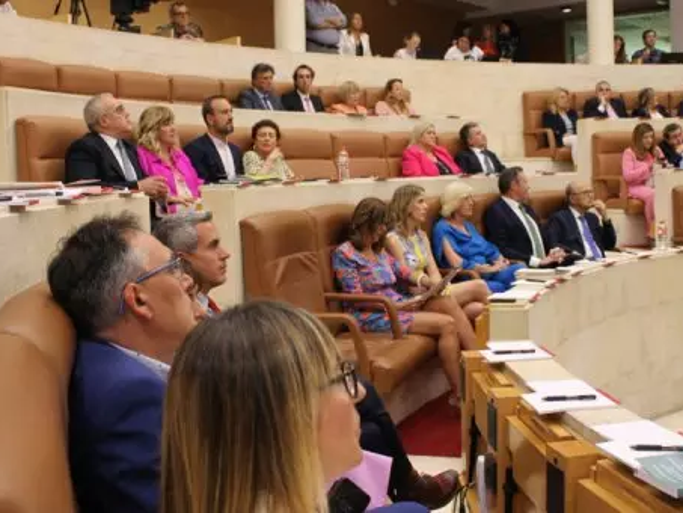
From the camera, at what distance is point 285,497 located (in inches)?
36.1

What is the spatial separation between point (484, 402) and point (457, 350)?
67.2 inches

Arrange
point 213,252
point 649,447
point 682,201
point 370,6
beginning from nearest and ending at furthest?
1. point 649,447
2. point 213,252
3. point 682,201
4. point 370,6

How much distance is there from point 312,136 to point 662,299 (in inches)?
84.6

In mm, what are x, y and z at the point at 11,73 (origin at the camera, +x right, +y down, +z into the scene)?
(-1741, -966, 5062)

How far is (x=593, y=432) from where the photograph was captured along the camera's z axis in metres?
1.50

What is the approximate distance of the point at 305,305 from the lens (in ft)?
11.6

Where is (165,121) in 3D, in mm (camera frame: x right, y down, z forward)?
(-696, -533, 3788)

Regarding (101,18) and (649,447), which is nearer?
(649,447)

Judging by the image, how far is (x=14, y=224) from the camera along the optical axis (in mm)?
1621

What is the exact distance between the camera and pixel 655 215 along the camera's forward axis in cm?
627

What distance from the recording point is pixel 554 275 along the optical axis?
375 cm

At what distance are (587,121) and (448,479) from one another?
5.73 meters

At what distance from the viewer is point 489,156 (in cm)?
630

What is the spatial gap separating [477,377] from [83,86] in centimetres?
410

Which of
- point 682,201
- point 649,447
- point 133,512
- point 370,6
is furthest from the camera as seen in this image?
point 370,6

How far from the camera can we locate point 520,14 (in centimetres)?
1433

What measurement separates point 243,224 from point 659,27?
1290cm

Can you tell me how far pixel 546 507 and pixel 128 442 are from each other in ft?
2.26

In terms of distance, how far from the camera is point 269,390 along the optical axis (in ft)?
3.04

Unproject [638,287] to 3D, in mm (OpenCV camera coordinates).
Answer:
(1336, 139, 4307)

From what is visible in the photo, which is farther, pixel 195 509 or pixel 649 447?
pixel 649 447

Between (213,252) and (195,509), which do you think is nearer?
(195,509)
